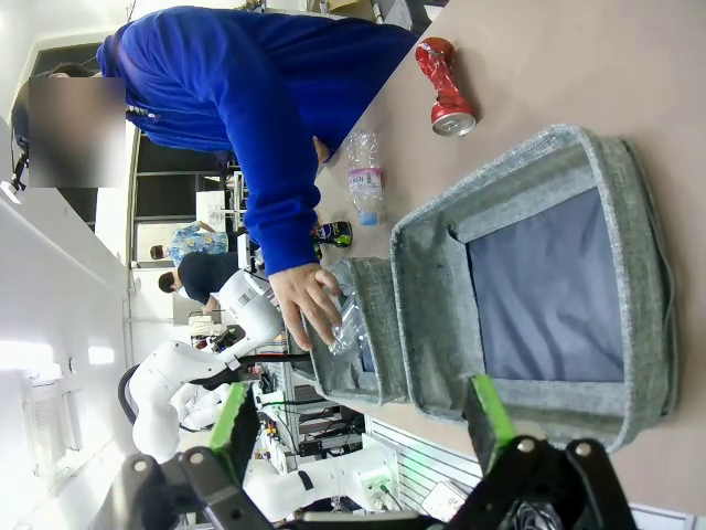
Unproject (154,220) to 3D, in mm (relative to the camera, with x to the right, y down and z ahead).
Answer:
(-2749, -730, 5007)

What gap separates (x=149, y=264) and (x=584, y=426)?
218.43 inches

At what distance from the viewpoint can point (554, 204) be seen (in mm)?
324

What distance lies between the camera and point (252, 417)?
5.41 inches

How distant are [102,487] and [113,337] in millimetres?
1901

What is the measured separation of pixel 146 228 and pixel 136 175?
759 millimetres

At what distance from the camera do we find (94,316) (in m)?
3.63

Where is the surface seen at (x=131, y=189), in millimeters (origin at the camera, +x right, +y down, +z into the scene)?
(-3000, -1132, 4726)

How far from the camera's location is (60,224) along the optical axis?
291.0 centimetres

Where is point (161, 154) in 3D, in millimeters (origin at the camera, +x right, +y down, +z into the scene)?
(-2731, -1692, 5036)

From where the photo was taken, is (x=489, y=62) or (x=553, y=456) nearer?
(x=553, y=456)

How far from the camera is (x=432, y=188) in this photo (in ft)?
1.74

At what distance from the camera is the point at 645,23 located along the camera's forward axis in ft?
0.67

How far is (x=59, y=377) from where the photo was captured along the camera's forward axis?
2.52m

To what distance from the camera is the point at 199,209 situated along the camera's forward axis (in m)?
4.69

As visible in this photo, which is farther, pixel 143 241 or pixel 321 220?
pixel 143 241

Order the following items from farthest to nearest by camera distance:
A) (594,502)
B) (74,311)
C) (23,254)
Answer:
(74,311), (23,254), (594,502)

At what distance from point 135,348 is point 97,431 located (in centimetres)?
185.4

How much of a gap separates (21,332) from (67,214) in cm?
144.8

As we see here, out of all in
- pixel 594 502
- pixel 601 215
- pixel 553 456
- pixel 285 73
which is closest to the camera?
pixel 594 502

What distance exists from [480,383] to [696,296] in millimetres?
211

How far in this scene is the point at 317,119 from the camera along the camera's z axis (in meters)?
0.81

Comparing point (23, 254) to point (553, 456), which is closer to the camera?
point (553, 456)
